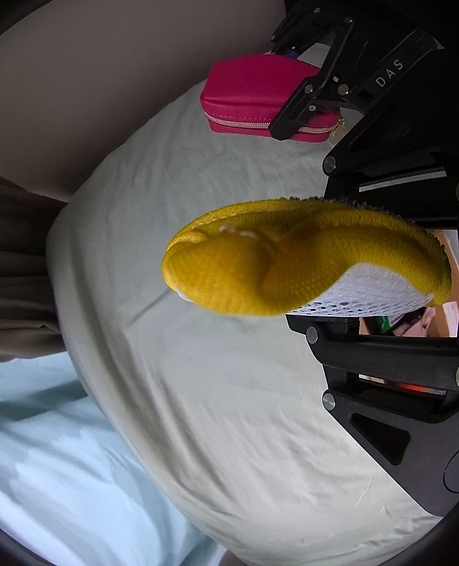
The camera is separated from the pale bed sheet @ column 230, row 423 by 13.0 inches.
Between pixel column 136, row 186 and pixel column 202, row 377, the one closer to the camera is pixel column 202, row 377.
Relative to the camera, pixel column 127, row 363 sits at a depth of 14.7 inches.
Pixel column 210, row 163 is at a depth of 14.5 inches.
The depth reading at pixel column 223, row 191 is 14.0 inches.
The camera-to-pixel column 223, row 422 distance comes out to 13.1 inches.
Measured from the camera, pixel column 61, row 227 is 18.1 inches away.
